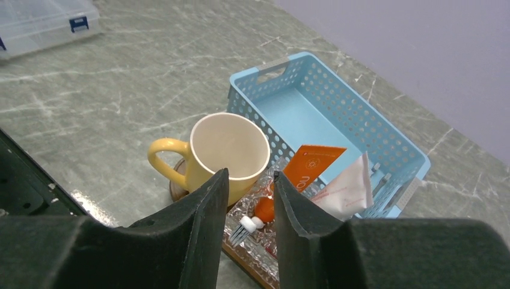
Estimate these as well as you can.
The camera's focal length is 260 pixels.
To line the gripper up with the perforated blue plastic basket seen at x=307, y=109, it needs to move 10.0 centimeters to the right.
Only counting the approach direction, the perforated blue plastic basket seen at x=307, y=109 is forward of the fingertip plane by 30.9 centimeters.
